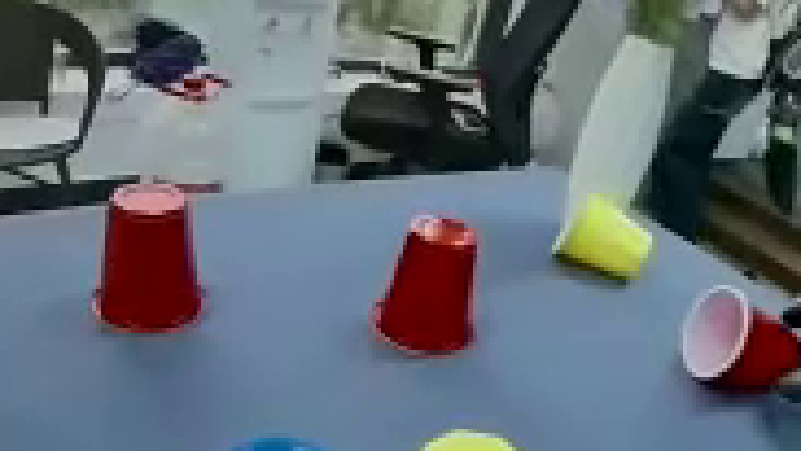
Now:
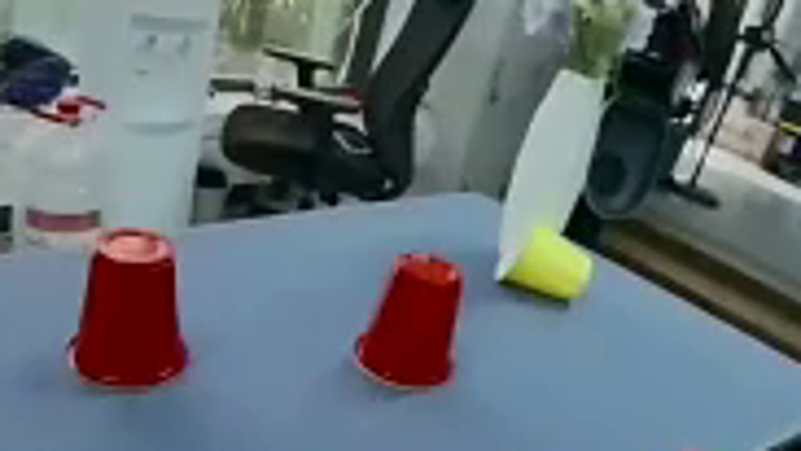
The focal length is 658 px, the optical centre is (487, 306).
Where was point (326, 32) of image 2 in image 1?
[455, 15]
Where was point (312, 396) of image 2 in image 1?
[323, 354]
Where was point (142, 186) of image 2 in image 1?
[265, 160]
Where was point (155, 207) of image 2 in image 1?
[274, 180]
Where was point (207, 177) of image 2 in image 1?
[329, 154]
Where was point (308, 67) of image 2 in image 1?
[431, 49]
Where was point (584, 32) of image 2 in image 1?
out of view
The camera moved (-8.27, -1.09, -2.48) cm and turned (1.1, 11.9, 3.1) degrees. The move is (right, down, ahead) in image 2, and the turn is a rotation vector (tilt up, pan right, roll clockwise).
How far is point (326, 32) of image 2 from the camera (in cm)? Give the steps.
In image 1: (455, 15)
Lens distortion: too large to triangulate
Estimated depth ≈ 294.5 cm
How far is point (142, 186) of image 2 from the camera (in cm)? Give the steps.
In image 1: (265, 160)
Lens distortion: too large to triangulate
Estimated depth ≈ 177.0 cm
